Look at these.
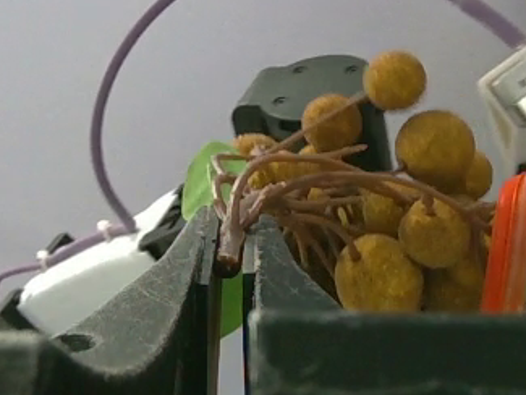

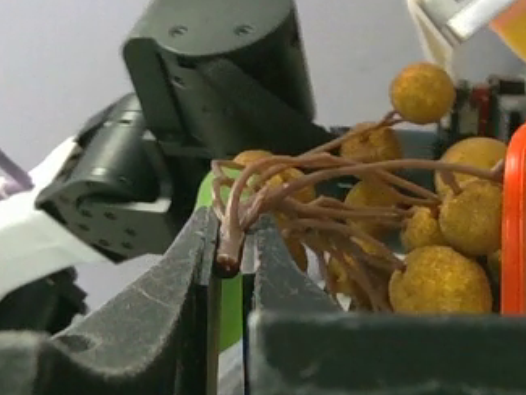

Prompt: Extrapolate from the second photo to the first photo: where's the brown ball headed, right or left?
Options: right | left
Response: left

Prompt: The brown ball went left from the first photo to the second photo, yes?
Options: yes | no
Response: no

